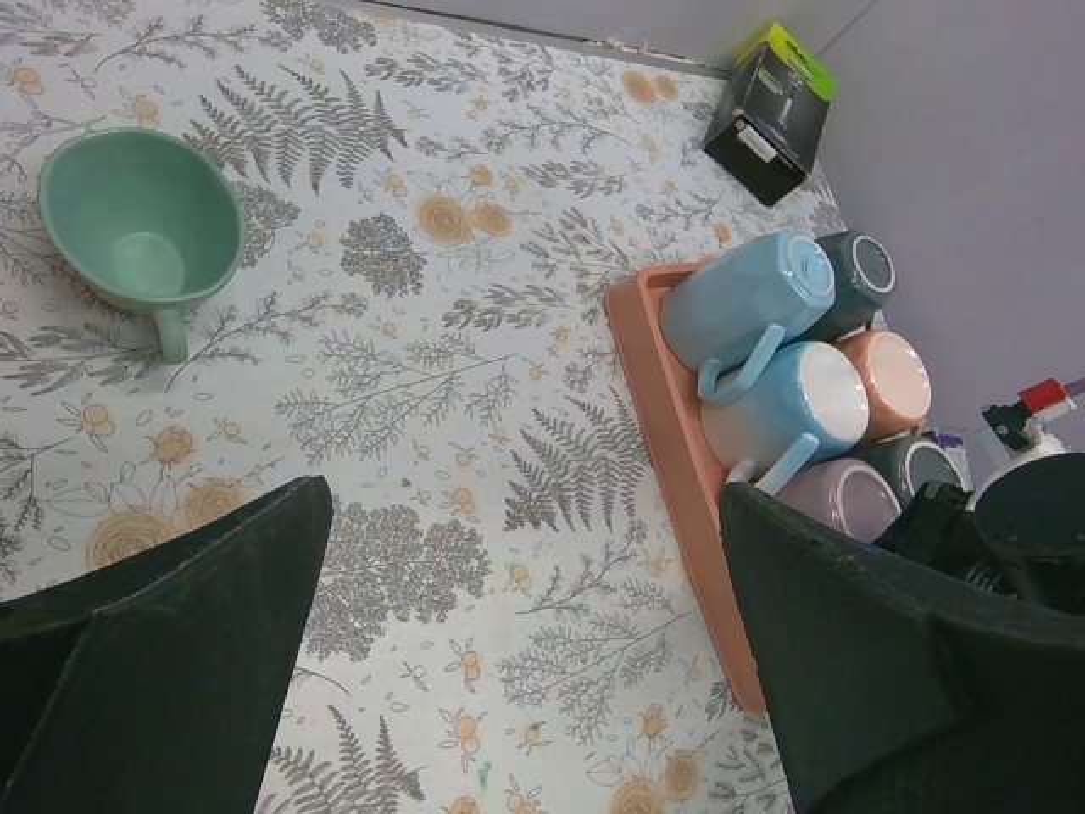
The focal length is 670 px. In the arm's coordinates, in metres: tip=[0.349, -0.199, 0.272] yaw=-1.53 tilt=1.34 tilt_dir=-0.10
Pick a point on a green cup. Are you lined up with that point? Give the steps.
Green cup: at (141, 212)
Going straight down, the gripper lands at: (289, 615)
Offset right in the image ≈ -0.114 m
Offset up in the image ≈ 0.201 m
Image right, in the arm's axes = (cos(yaw), sin(yaw)) = (cos(-1.53), sin(-1.53)) = (0.041, -0.999)
Image up, in the arm's axes = (-sin(yaw), cos(yaw)) = (0.999, 0.041)
Move = offset right × image right + offset up × image up = -0.114 × (0.041, -0.999) + 0.201 × (0.999, 0.041) = (0.196, 0.122) m
New position = tip + move = (0.349, -0.199) + (0.196, 0.122) = (0.545, -0.077) m
Length of the move = √(0.196² + 0.122²) = 0.231 m
Lined up (within 0.02 m)? 0.231 ≥ 0.02, so no
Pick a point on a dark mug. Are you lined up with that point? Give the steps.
Dark mug: at (865, 272)
Going straight down, the gripper lands at: (289, 615)
Offset right in the image ≈ 0.345 m
Offset up in the image ≈ 0.251 m
Image right, in the arm's axes = (cos(yaw), sin(yaw)) = (cos(-1.53), sin(-1.53)) = (0.041, -0.999)
Image up, in the arm's axes = (-sin(yaw), cos(yaw)) = (0.999, 0.041)
Move = offset right × image right + offset up × image up = 0.345 × (0.041, -0.999) + 0.251 × (0.999, 0.041) = (0.265, -0.334) m
New position = tip + move = (0.349, -0.199) + (0.265, -0.334) = (0.614, -0.533) m
Length of the move = √(0.265² + (-0.334)²) = 0.426 m
Lined up (within 0.02 m)? 0.426 ≥ 0.02, so no
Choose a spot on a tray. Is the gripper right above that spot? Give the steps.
Tray: at (690, 475)
Going straight down, the gripper lands at: (289, 615)
Offset right in the image ≈ 0.252 m
Offset up in the image ≈ 0.109 m
Image right, in the arm's axes = (cos(yaw), sin(yaw)) = (cos(-1.53), sin(-1.53)) = (0.041, -0.999)
Image up, in the arm's axes = (-sin(yaw), cos(yaw)) = (0.999, 0.041)
Move = offset right × image right + offset up × image up = 0.252 × (0.041, -0.999) + 0.109 × (0.999, 0.041) = (0.119, -0.247) m
New position = tip + move = (0.349, -0.199) + (0.119, -0.247) = (0.468, -0.446) m
Length of the move = √(0.119² + (-0.247)²) = 0.274 m
Lined up (within 0.02 m)? 0.274 ≥ 0.02, so no
